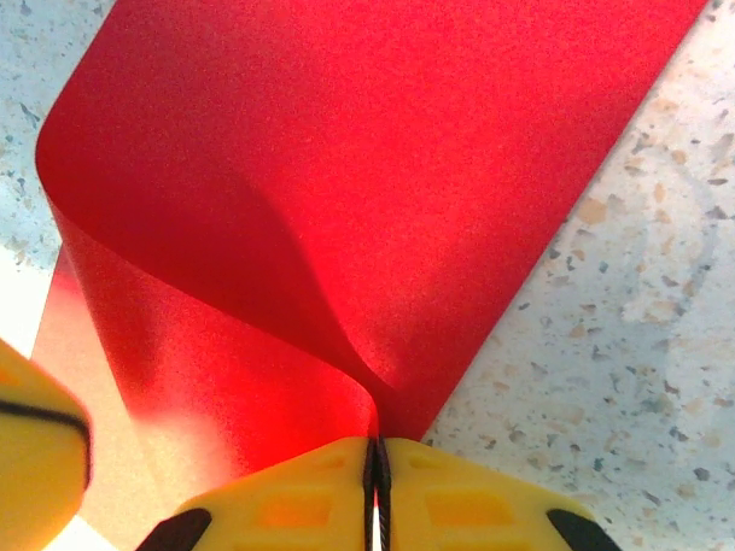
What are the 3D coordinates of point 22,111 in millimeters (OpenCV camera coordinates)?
(-82, -39, 112)

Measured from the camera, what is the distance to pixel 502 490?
6.6 cm

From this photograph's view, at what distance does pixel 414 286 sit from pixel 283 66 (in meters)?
0.048

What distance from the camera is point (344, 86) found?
8.6cm

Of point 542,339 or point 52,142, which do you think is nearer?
point 542,339

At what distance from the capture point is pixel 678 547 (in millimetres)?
82

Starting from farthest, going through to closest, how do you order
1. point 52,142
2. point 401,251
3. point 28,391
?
1. point 52,142
2. point 401,251
3. point 28,391

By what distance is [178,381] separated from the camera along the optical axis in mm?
108

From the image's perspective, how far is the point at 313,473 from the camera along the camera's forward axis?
72 mm

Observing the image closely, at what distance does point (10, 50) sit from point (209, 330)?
8.1 centimetres

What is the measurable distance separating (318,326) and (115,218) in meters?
0.054

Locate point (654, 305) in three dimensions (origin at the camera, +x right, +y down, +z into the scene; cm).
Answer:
(4.7, 0.5, 7.7)

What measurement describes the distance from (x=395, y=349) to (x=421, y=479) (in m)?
0.027

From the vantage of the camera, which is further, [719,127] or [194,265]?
[194,265]

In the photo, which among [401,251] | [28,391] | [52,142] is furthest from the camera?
[52,142]

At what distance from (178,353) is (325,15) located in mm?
77

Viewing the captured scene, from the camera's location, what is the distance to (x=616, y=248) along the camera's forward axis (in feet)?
0.253

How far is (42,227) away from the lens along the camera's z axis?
0.116m

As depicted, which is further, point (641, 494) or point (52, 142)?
point (52, 142)

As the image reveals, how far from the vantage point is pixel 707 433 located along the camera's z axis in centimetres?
7.7

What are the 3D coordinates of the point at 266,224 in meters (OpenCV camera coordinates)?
(-0.020, -0.010, 0.095)

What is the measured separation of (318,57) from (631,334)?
7.3cm

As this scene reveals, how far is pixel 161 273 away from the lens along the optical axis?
0.106 m
